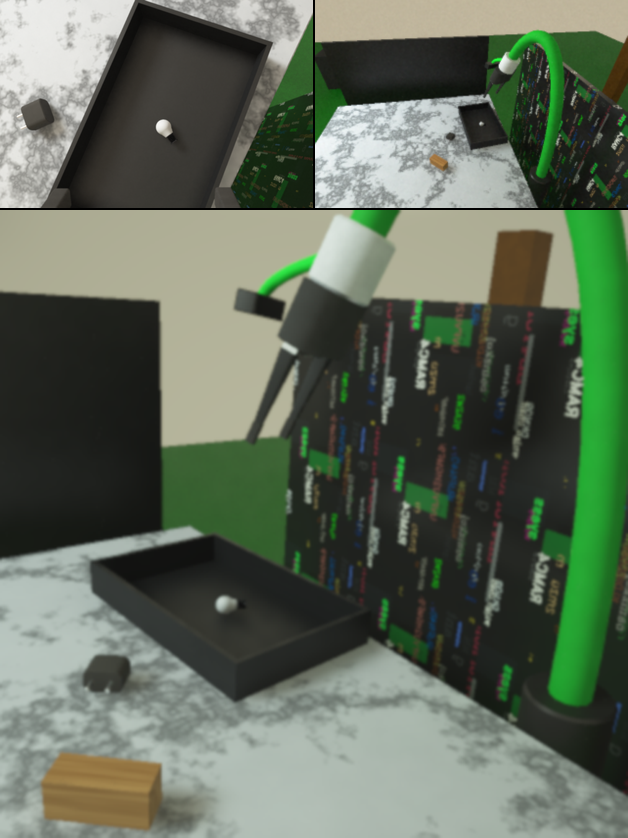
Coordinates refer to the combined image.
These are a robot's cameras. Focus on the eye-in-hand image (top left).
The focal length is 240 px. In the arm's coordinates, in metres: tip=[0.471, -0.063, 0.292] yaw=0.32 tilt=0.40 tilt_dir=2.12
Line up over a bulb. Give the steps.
Bulb: pixel (165, 130)
Spot straight below the gripper: (170, 159)
Error right in the image ≈ -0.004 m
Error up in the image ≈ 0.040 m
Image right, in the arm's axes = (cos(yaw), sin(yaw)) = (cos(0.32), sin(0.32)) = (0.949, 0.315)
Image up, in the arm's axes = (-sin(yaw), cos(yaw)) = (-0.315, 0.949)
Move = error right × image right + error up × image up = -0.004 × (0.949, 0.315) + 0.040 × (-0.315, 0.949) = (-0.016, 0.037) m
New position = tip + move = (0.471, -0.063) + (-0.016, 0.037) = (0.455, -0.026) m
Distance to move = √((-0.016)² + 0.037²) = 0.040 m
Lined up to begin with (within 0.02 m)? 0.040 ≥ 0.02, so no
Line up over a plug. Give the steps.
Plug: pixel (36, 114)
Spot straight below the gripper: (170, 159)
Error right in the image ≈ -0.189 m
Error up in the image ≈ 0.065 m
Image right, in the arm's axes = (cos(yaw), sin(yaw)) = (cos(0.32), sin(0.32)) = (0.949, 0.315)
Image up, in the arm's axes = (-sin(yaw), cos(yaw)) = (-0.315, 0.949)
Move = error right × image right + error up × image up = -0.189 × (0.949, 0.315) + 0.065 × (-0.315, 0.949) = (-0.200, 0.002) m
New position = tip + move = (0.471, -0.063) + (-0.200, 0.002) = (0.271, -0.061) m
Distance to move = √((-0.200)² + 0.002²) = 0.200 m
Lined up to begin with (within 0.02 m)? 0.200 ≥ 0.02, so no
